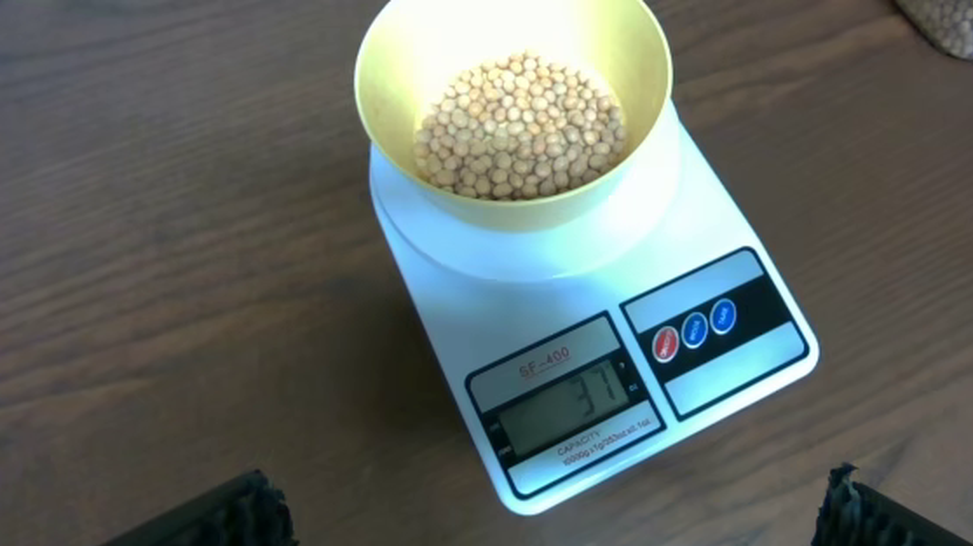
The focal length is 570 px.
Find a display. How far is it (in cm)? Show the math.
Position in the image: (585, 395)
Edge pixels: (508, 435), (619, 380)
Apparent size = √((619 - 508)² + (435 - 380)²) = 124 px
Actual size ≈ 5.1 cm
Distance from the camera = focal length × actual size / apparent size = 570 × 5.1 / 124 = 23.4 cm
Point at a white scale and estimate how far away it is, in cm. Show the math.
Position in the image: (616, 325)
Edge pixels: (432, 341), (733, 203)
Apparent size = √((733 - 432)² + (341 - 203)²) = 331 px
Actual size ≈ 15.0 cm
Distance from the camera = focal length × actual size / apparent size = 570 × 15.0 / 331 = 25.8 cm
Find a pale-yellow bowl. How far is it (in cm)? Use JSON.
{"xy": [431, 37], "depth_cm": 23.7}
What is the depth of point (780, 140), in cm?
30.2
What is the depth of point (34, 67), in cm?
31.6
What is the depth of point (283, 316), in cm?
26.5
